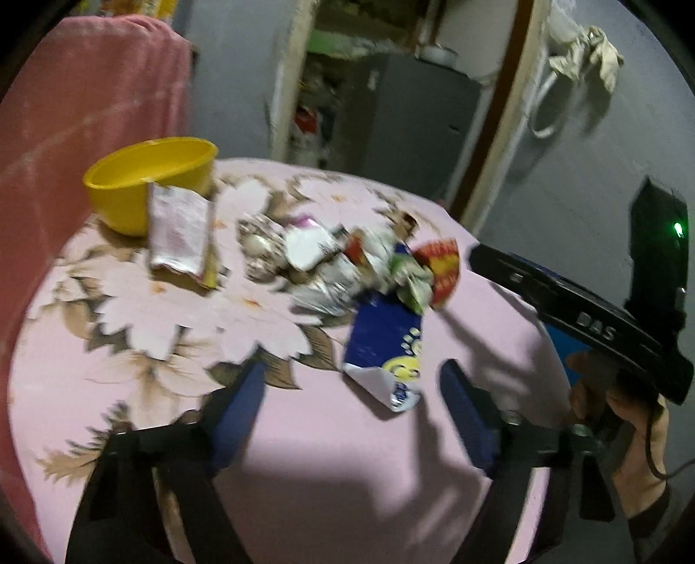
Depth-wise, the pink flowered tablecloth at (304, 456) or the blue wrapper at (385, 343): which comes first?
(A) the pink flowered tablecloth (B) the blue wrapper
A
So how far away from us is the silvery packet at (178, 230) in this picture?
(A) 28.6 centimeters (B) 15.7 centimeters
B
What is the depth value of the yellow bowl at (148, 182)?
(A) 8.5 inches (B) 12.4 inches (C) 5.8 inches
C
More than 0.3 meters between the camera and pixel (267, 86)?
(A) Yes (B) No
A
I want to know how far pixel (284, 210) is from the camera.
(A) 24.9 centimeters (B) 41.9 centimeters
A
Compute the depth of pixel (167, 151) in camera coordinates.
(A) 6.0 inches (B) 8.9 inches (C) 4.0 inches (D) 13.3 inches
B
